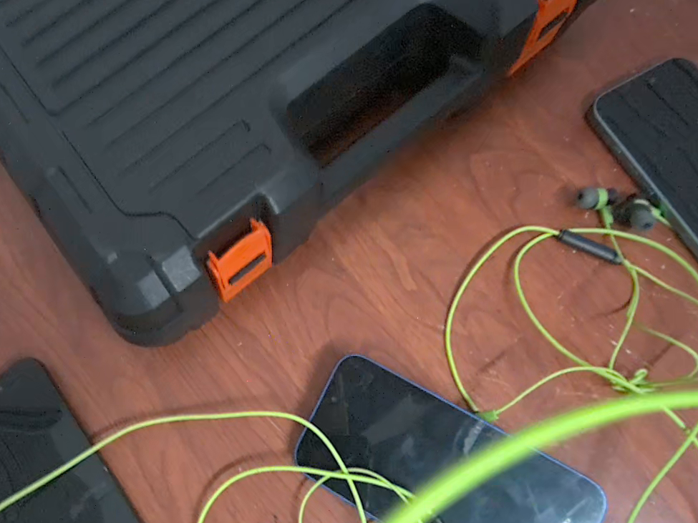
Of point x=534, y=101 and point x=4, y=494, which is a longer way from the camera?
point x=534, y=101

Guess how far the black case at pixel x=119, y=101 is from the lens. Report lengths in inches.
10 inches

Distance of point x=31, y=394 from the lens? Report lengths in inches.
10 inches

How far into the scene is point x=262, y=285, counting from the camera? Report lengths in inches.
12 inches

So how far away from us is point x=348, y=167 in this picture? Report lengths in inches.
11 inches

